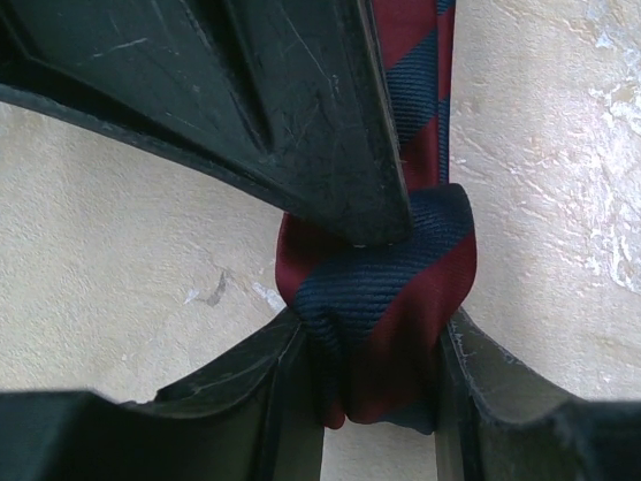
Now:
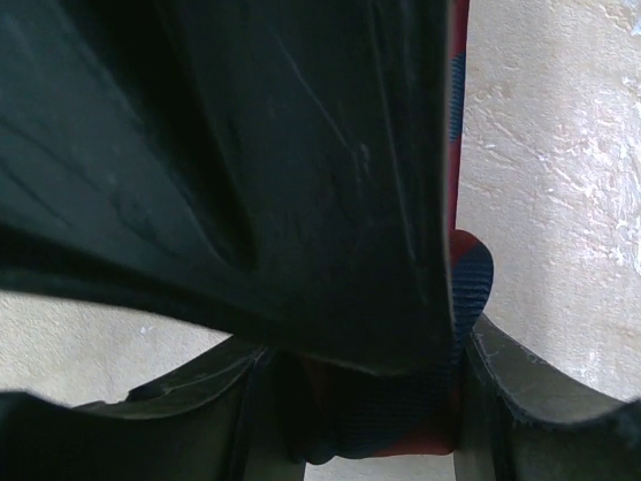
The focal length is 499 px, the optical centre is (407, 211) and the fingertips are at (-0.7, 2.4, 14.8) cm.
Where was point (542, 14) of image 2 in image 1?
[507, 30]
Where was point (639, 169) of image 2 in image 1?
[610, 178]
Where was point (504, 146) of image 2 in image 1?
[475, 161]
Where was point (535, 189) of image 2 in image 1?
[508, 202]
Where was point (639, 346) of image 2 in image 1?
[619, 355]
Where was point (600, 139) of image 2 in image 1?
[570, 150]
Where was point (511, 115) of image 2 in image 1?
[481, 130]
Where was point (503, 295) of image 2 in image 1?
[480, 308]
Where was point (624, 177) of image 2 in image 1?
[596, 187]
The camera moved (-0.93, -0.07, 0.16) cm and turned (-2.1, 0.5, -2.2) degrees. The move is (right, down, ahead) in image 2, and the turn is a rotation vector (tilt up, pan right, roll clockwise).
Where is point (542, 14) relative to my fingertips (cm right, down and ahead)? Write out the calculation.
In image 1: (507, 30)
Lens distortion: small
Without the rotation = (507, 30) rotated by (2.1, -0.5, 2.2) degrees = (511, 13)
Shift in x = 511 - 542 = -31 px
Pixels from centre = 511 - 407 = 104 px
Depth = (focal length * move right - pixels from centre * move ahead) / shift = (499 * (-0.93) - 104 * 0.16) / (-31) = (-464.07 - 16.64) / (-31) = -480.71 / (-31) = 15.5 cm
Right of the camera = (x - centre x) * depth / focal length = (542 - 407) * 15.5 / 499 = 4.2 cm
Down from the camera = (y - centre y) * depth / focal length = (14 - 211) * 15.5 / 499 = -6.1 cm
From the fingertips = (right, down, depth) - fingertips = (4.2, -6.1, 15.5) - (-0.7, 2.4, 14.8) = (4.9, -8.5, 0.7) cm
Between the fingers? no
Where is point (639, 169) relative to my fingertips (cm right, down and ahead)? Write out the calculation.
In image 1: (610, 178)
Lens distortion: small
Without the rotation = (610, 178) rotated by (2.1, -0.5, 2.2) degrees = (607, 167)
Shift in x = 607 - 639 = -32 px
Pixels from centre = 607 - 407 = 200 px
Depth = (focal length * move right - pixels from centre * move ahead) / shift = (499 * (-0.93) - 200 * 0.16) / (-32) = (-464.07 - 32) / (-32) = -496.07 / (-32) = 15.5 cm
Right of the camera = (x - centre x) * depth / focal length = (639 - 407) * 15.5 / 499 = 7.2 cm
Down from the camera = (y - centre y) * depth / focal length = (169 - 211) * 15.5 / 499 = -1.3 cm
From the fingertips = (right, down, depth) - fingertips = (7.2, -1.3, 15.5) - (-0.7, 2.4, 14.8) = (7.9, -3.7, 0.7) cm
Between the fingers? no
